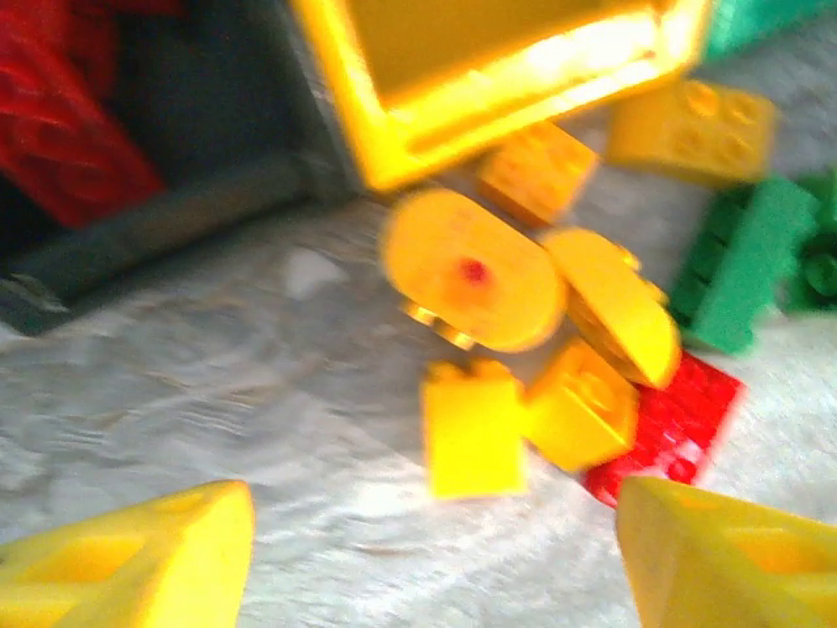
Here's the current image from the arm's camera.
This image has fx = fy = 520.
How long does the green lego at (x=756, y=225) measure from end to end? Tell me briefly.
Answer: It measures roughly 0.064 m.
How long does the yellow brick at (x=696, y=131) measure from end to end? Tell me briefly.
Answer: It measures roughly 0.059 m.
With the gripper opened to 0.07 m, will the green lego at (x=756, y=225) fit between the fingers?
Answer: Yes
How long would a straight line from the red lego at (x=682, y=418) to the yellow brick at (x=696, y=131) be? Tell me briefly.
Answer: 0.104 m
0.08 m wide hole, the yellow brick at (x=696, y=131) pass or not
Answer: Yes
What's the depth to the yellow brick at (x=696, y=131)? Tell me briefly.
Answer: Looks like 0.185 m.
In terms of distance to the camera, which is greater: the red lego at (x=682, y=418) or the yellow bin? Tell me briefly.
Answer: It would be the red lego.
